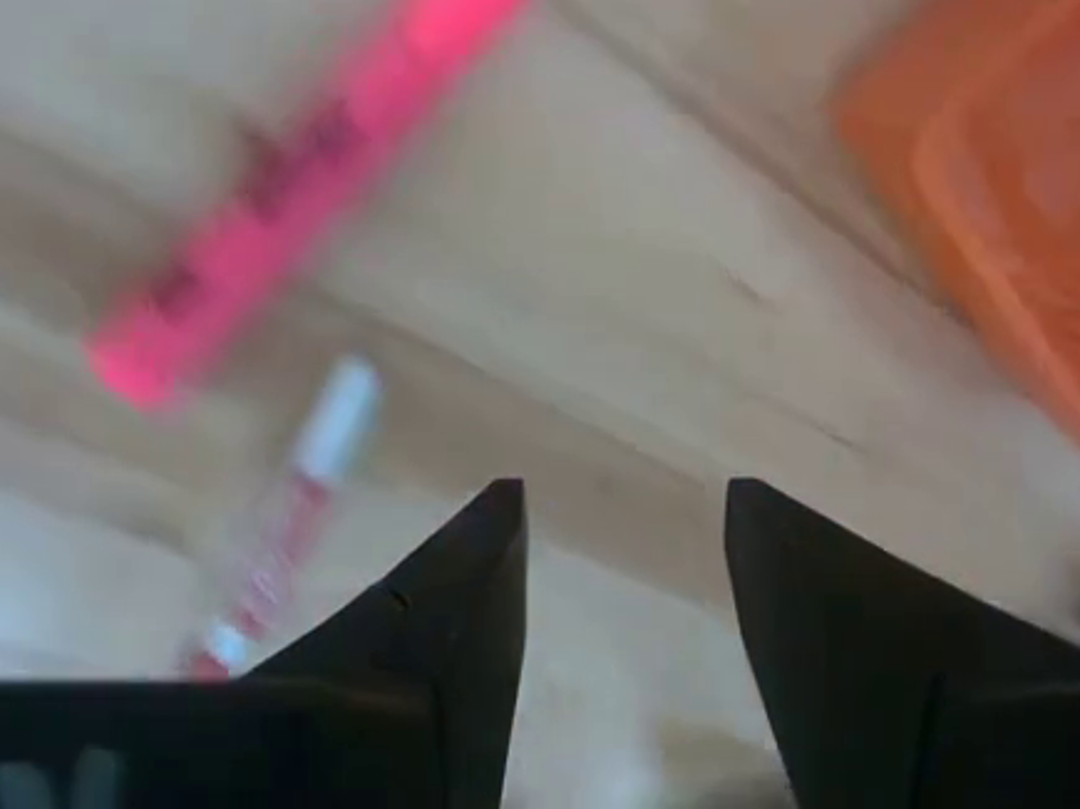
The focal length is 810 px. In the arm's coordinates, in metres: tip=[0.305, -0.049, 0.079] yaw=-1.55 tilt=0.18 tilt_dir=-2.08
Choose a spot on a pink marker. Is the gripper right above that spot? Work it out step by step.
Pink marker: pixel (311, 152)
Spot straight below the gripper: (532, 276)
Error right in the picture ≈ -0.045 m
Error up in the picture ≈ 0.034 m
Picture right, in the arm's axes = (cos(yaw), sin(yaw)) = (cos(-1.55), sin(-1.55)) = (0.021, -1.000)
Picture up, in the arm's axes = (-sin(yaw), cos(yaw)) = (1.000, 0.021)
Move = error right · picture right + error up · picture up = -0.045 · (0.021, -1.000) + 0.034 · (1.000, 0.021) = (0.033, 0.046) m
New position = tip + move = (0.305, -0.049) + (0.033, 0.046) = (0.338, -0.003) m
Length of the move = √(0.033² + 0.046²) = 0.057 m
Lined up (within 0.02 m)? 0.057 ≥ 0.02, so no
